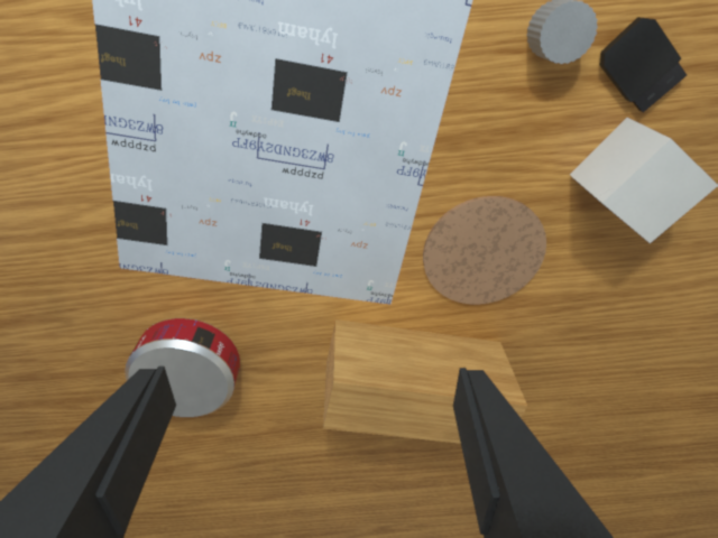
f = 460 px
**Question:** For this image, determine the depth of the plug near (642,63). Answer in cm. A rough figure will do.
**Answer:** 28

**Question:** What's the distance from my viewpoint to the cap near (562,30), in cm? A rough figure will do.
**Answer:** 25

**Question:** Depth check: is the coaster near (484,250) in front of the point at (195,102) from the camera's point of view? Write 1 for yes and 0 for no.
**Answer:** 0

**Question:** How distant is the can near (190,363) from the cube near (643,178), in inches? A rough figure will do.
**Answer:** 13

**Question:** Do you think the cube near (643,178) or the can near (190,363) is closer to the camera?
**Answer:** cube

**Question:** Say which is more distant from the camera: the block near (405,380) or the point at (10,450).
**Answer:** point at (10,450)

